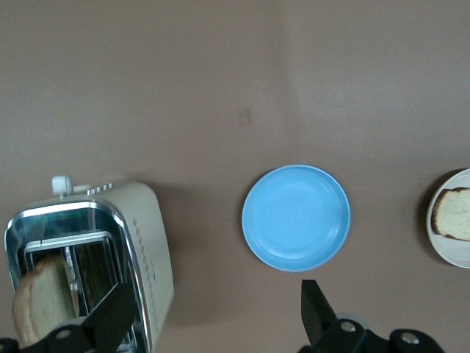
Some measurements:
[request] Could you tell me whether the blue plate seen at (296, 216) would fit into a gap 0.08 m wide?
[reply] No.
[request] Give the depth of the blue plate seen at (296, 216) relative to the camera.
[reply] 0.534 m.
[request] Distance of the toaster seen at (105, 228) from the lens?
[reply] 0.344 m.
